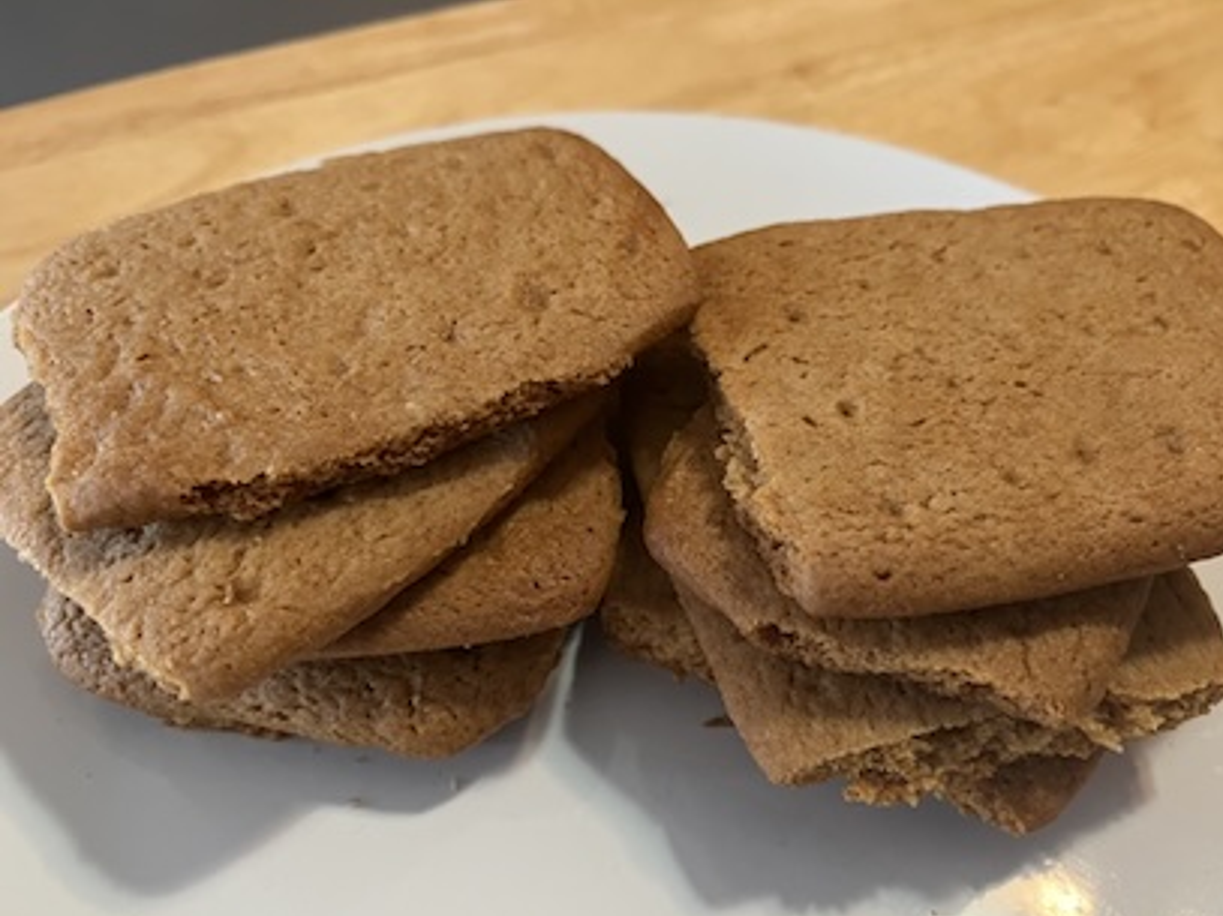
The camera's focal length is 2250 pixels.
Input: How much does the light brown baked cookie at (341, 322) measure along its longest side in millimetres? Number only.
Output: 80
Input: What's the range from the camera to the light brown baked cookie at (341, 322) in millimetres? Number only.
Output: 276
